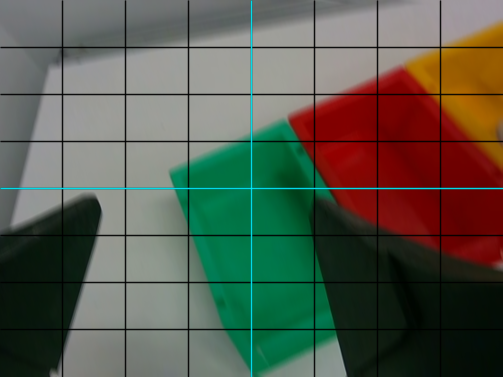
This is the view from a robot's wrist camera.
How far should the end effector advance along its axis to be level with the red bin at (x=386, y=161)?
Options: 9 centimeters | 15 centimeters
15 centimeters

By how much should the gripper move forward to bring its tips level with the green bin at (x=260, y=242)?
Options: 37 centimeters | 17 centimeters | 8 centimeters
8 centimeters

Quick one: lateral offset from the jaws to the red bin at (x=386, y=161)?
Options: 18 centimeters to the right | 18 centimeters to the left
18 centimeters to the right

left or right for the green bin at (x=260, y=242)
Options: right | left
right

